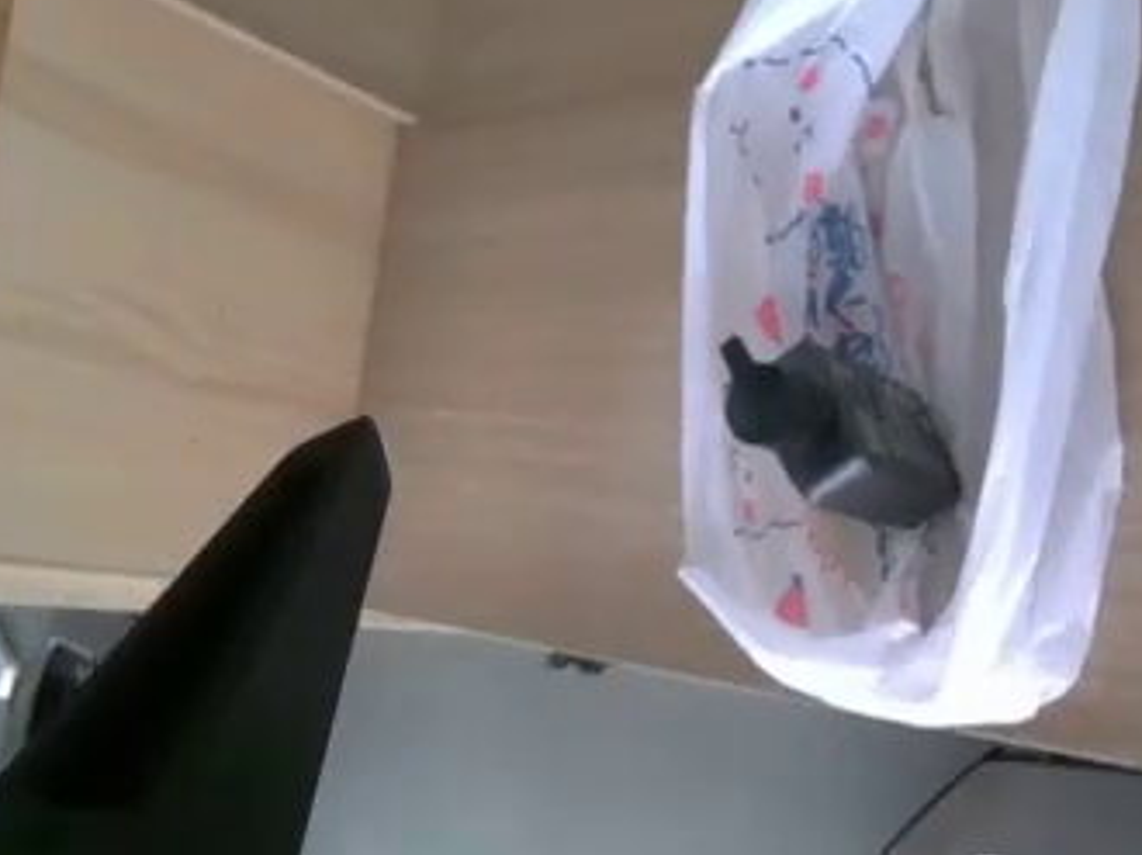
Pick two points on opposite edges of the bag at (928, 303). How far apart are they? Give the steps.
True span ≈ 17.2 cm
Opposite edges: (682, 293), (1104, 311)
Apparent span = sqrt((1104 - 682)^2 + (311 - 293)^2) = 422 px
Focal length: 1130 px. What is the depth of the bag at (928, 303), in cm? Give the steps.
Distance from the camera = focal length * true span / apparent span = 1130 * 17.2 / 422 = 46.1 cm
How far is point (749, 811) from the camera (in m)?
1.40
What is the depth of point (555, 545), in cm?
64.4
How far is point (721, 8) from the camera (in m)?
0.63
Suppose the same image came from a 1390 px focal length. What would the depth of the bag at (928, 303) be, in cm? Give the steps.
Distance from the camera = focal length * true span / apparent span = 1390 * 17.2 / 422 = 56.7 cm
